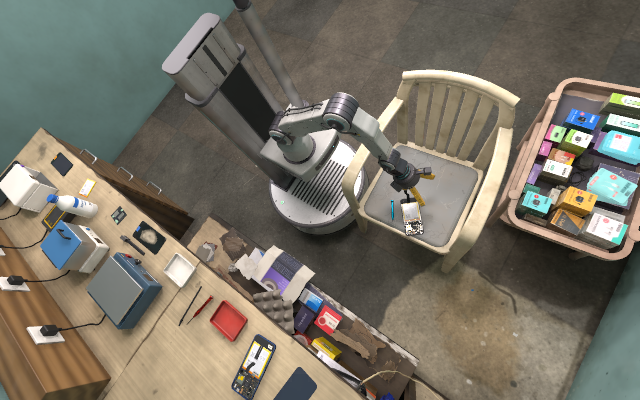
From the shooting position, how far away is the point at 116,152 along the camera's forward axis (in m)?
2.552

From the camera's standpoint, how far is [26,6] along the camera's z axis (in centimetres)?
176.4

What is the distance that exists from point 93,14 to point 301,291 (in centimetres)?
230.8

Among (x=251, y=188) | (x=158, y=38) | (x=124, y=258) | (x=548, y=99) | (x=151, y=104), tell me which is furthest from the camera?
(x=151, y=104)

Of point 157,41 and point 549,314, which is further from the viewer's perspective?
point 157,41

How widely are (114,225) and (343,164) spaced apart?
3.639 ft

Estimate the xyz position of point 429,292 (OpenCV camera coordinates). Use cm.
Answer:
(56.7, 47.9, 154.2)

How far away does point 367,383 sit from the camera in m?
1.277

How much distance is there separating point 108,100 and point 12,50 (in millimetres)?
581

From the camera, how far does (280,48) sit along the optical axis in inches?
97.15

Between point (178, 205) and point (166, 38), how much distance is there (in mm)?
1449

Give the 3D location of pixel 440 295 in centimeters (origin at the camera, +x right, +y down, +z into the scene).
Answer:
(61.6, 48.8, 152.3)

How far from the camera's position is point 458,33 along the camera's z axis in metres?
2.031

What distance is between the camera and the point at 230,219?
6.674 feet

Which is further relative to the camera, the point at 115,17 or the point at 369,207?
the point at 115,17

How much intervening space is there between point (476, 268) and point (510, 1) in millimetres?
1817

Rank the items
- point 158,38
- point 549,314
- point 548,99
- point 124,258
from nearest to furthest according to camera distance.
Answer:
point 124,258 < point 548,99 < point 549,314 < point 158,38

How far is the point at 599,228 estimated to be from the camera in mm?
1022

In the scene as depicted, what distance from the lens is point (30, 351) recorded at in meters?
0.905

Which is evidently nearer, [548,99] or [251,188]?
[548,99]

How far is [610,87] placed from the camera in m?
1.214

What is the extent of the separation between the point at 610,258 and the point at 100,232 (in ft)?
6.311

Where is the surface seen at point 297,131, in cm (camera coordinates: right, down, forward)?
(-7.9, -24.0, 104.4)
